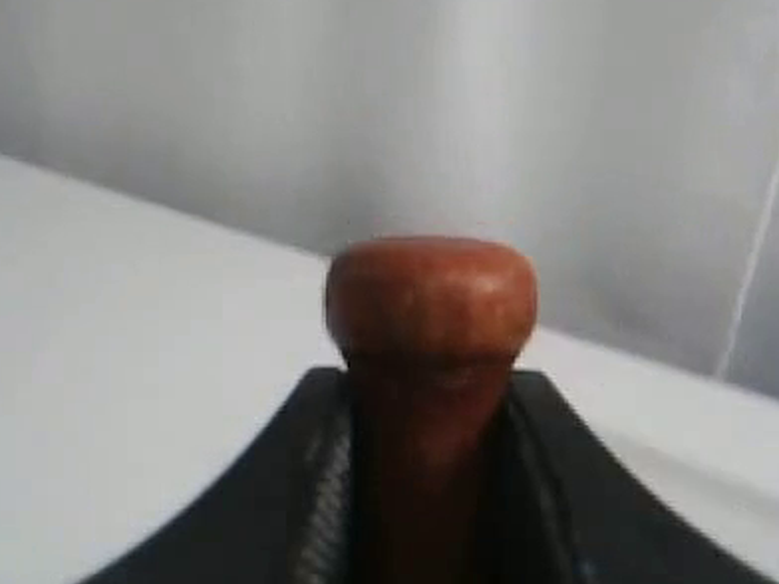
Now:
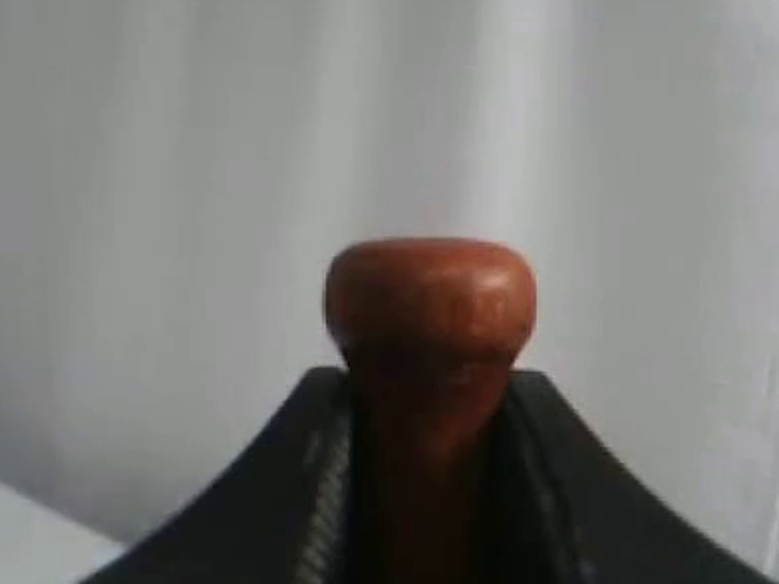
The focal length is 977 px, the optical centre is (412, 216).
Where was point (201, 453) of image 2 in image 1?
[187, 110]
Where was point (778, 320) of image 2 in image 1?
out of view
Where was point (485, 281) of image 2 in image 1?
moved
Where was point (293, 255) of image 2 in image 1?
out of view
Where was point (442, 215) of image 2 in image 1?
out of view
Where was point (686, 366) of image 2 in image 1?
out of view
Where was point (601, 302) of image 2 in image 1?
out of view
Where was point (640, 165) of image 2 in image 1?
out of view
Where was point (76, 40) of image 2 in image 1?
out of view
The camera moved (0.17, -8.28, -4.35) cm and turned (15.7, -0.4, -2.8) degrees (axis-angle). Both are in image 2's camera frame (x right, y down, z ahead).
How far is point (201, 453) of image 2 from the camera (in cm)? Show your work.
Same point in image 1: (187, 110)
Lens distortion: small
With the camera's turn undone = (187, 110) rotated by (-15.7, 0.4, 2.8) degrees = (192, 369)
Shift in y = 369 − 453 = -84 px
Pixels from centre = 369 − 216 = 153 px
Depth = (focal length × move down − pixels from centre × move ahead) / shift = (977 × (-8.28) − 153 × (-4.35)) / (-84) = (-8089.56 − (-665.55)) / (-84) = -7424.01 / (-84) = 88.4 cm
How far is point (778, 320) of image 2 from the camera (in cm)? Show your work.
Same point in image 1: out of view, so can't triangulate
Estimated depth ≈ 63.8 cm
